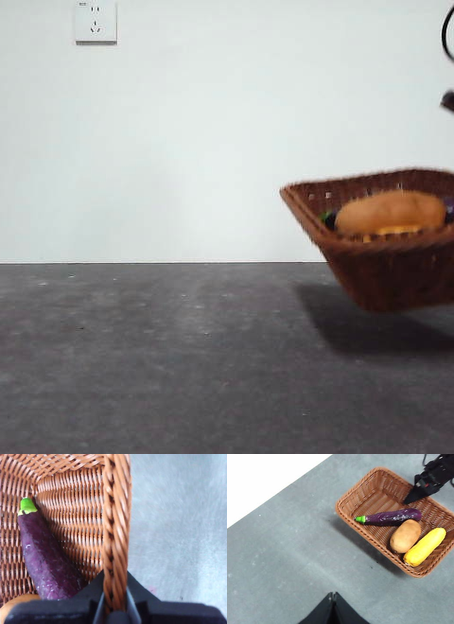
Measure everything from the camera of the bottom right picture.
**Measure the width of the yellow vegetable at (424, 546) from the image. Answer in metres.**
Roughly 0.045m.

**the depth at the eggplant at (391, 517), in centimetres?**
I'd say 57.2cm.

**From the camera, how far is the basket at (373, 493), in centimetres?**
66.5cm or so.

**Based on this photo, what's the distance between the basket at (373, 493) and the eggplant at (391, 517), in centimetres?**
I'd say 14.2cm.

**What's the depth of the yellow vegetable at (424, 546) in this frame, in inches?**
20.3in from the camera.

